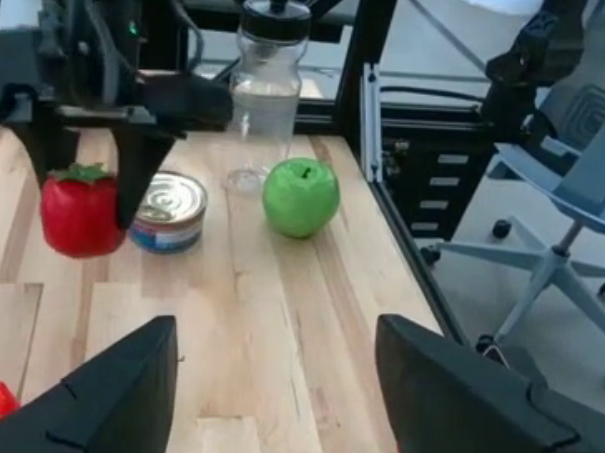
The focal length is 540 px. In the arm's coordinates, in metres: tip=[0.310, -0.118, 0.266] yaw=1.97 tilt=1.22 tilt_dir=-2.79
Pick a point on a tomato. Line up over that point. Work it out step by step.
Tomato: pixel (78, 208)
Spot straight below the gripper: below the picture
Error right in the picture ≈ -0.096 m
Error up in the picture ≈ 0.214 m
Picture right, in the arm's axes = (cos(yaw), sin(yaw)) = (cos(1.97), sin(1.97)) = (-0.389, 0.921)
Picture up, in the arm's axes = (-sin(yaw), cos(yaw)) = (-0.921, -0.389)
Move = error right · picture right + error up · picture up = -0.096 · (-0.389, 0.921) + 0.214 · (-0.921, -0.389) = (-0.160, -0.172) m
Goal = tip + move = (0.310, -0.118) + (-0.160, -0.172) = (0.150, -0.290) m
Distance to move = √((-0.160)² + (-0.172)²) = 0.235 m
Lined up before moving (within 0.02 m)? 0.235 ≥ 0.02, so no
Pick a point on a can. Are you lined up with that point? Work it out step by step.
Can: pixel (170, 216)
Spot straight below the gripper: below the picture
Error right in the picture ≈ -0.043 m
Error up in the picture ≈ 0.337 m
Picture right, in the arm's axes = (cos(yaw), sin(yaw)) = (cos(1.97), sin(1.97)) = (-0.389, 0.921)
Picture up, in the arm's axes = (-sin(yaw), cos(yaw)) = (-0.921, -0.389)
Move = error right · picture right + error up · picture up = -0.043 · (-0.389, 0.921) + 0.337 · (-0.921, -0.389) = (-0.294, -0.171) m
Goal = tip + move = (0.310, -0.118) + (-0.294, -0.171) = (0.016, -0.289) m
Distance to move = √((-0.294)² + (-0.171)²) = 0.340 m
Lined up (within 0.02 m)? 0.340 ≥ 0.02, so no
